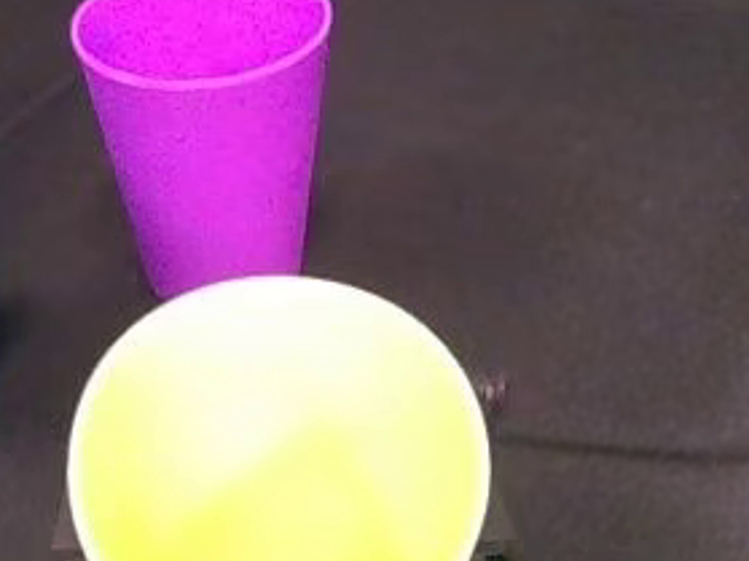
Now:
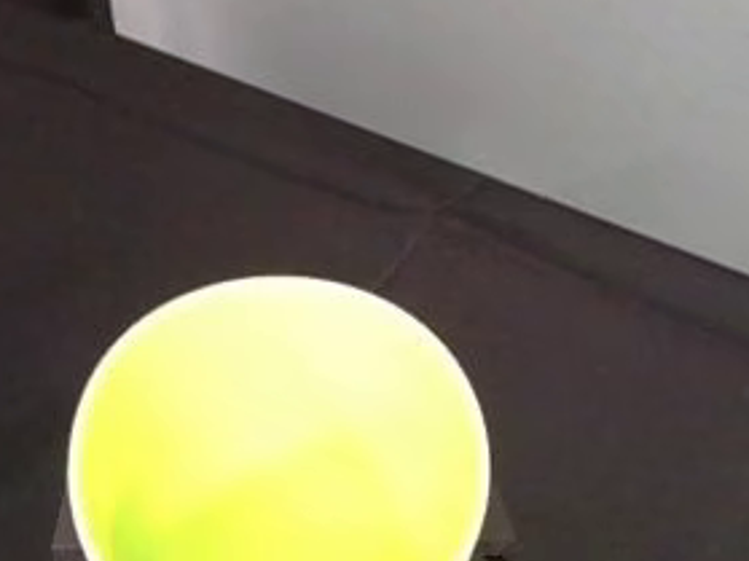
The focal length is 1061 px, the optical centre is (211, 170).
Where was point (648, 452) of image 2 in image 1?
[477, 17]
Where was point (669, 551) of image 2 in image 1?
[497, 67]
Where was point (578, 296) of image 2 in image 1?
out of view
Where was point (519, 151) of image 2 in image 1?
out of view
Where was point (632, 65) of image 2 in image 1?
out of view
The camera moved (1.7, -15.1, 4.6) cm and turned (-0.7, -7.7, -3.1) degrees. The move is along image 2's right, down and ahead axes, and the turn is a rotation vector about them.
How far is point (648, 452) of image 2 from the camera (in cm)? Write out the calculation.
Match in image 1: (477, 17)
Lens distortion: small
Corrected for the turn = (477, 17) rotated by (0.7, 7.7, 3.1) degrees = (644, 16)
Disparity in y = 16 - 452 = -436 px
Pixels from centre = 16 - 170 = -154 px
Depth = (focal length * move down - pixels from centre * move ahead) / disparity = (1061 * (-15.1) - (-154) * 4.6) / (-436) = (-16021.1 - (-708.4)) / (-436) = -15312.7 / (-436) = 35.1 cm
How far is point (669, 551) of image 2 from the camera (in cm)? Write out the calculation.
Match in image 1: (497, 67)
Lens distortion: small
Corrected for the turn = (497, 67) rotated by (0.7, 7.7, 3.1) degrees = (663, 69)
Disparity in y = 69 - 551 = -482 px
Pixels from centre = 69 - 170 = -101 px
Depth = (focal length * move down - pixels from centre * move ahead) / disparity = (1061 * (-15.1) - (-101) * 4.6) / (-482) = (-16021.1 - (-464.6)) / (-482) = -15556.5 / (-482) = 32.3 cm
